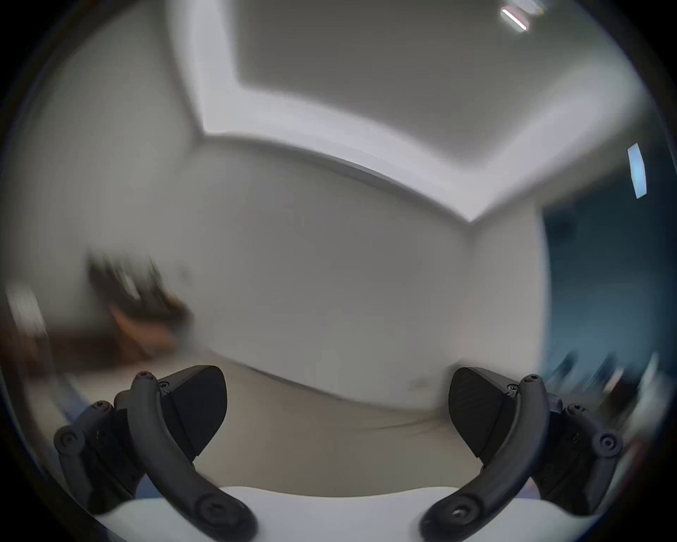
Prompt: From the camera, how far is pixel 382,286? (in m)
Response: 1.58 meters

Prompt: Which is further off, pixel 353,146 or pixel 345,419?
Response: pixel 353,146

Prompt: farther from camera: pixel 233,171 or pixel 306,383?
Response: pixel 233,171

Prompt: Which one is less deep in the scene, pixel 407,199 or pixel 456,175?
Response: pixel 456,175

